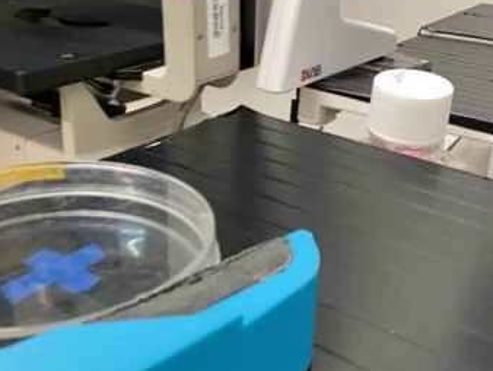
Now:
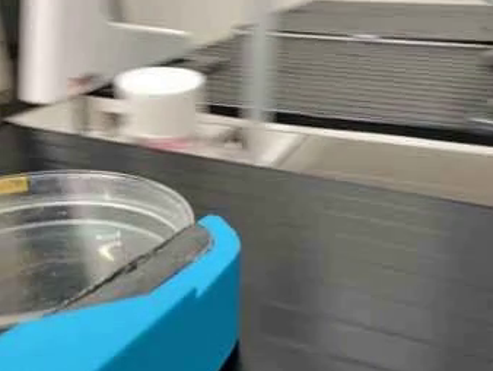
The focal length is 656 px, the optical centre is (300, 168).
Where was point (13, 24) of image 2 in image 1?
[253, 11]
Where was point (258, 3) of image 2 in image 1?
out of view
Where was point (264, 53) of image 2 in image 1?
out of view
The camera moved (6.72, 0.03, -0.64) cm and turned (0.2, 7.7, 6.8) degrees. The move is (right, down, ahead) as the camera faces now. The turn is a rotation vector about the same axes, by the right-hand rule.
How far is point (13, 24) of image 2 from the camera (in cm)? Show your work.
Match in image 1: (253, 11)
Lens distortion: small
With the camera's turn undone = (253, 11) rotated by (-0.2, -7.7, -6.8) degrees = (145, 22)
Shift in x = 145 - 13 = 132 px
Pixels from centre = 145 - 300 = -155 px
Depth = (focal length · move right - pixels from centre · move ahead) / shift = (656 · 6.72 - (-155) · (-0.64)) / 132 = (4408.32 - 99.2) / 132 = 4309.12 / 132 = 32.6 cm
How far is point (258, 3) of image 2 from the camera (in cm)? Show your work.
Match in image 1: out of view, so can't triangulate
Depth ≈ 27.1 cm
